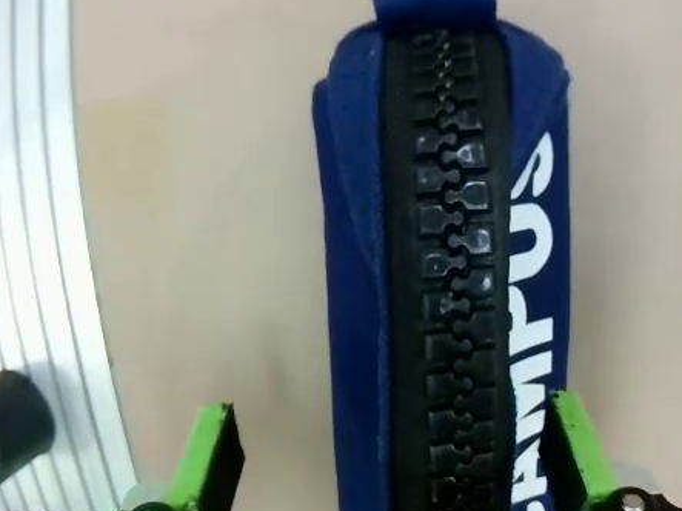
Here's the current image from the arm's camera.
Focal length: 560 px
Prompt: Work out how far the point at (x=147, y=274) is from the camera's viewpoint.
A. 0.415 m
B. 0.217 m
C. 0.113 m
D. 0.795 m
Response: B

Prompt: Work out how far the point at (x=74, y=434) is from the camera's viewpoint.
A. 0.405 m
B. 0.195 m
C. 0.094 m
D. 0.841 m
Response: A

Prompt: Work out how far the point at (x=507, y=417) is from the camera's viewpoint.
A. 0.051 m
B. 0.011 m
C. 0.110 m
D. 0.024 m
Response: C

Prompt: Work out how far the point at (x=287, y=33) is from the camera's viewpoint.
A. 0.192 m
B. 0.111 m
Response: A

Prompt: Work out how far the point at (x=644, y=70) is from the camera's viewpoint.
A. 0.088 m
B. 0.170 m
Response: B

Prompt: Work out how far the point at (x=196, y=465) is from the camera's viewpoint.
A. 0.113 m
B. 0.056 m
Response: A

